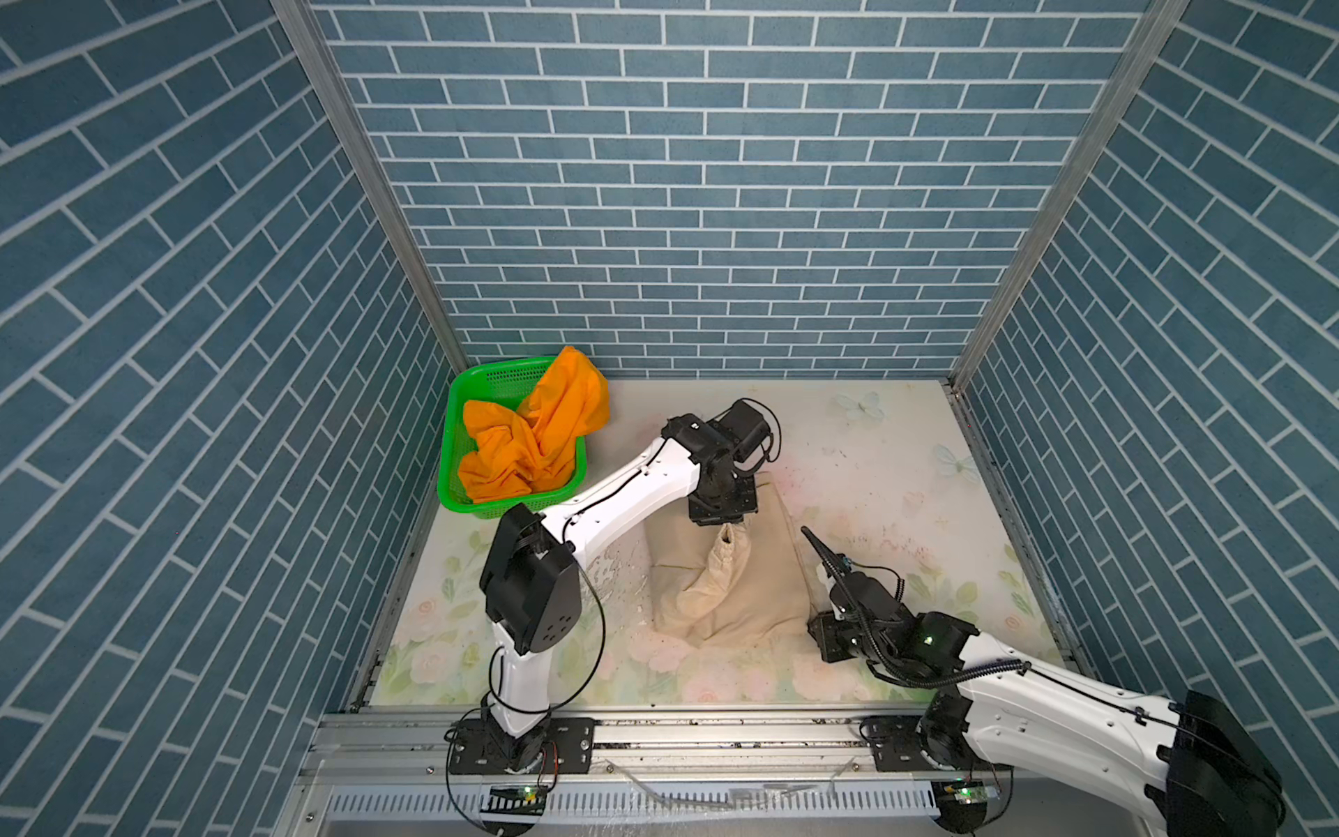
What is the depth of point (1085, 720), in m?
0.48
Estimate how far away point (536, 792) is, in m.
0.72
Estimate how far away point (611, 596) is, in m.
0.90
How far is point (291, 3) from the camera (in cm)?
70.4
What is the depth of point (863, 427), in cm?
117.4
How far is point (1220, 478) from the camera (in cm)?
65.0
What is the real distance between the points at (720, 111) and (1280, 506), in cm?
89.9
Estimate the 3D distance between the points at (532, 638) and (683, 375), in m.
0.87
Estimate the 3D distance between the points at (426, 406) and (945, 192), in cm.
111.6
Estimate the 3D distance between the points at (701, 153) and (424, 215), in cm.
53.4
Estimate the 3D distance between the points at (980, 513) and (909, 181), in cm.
65.1
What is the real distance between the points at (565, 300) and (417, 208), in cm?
31.2
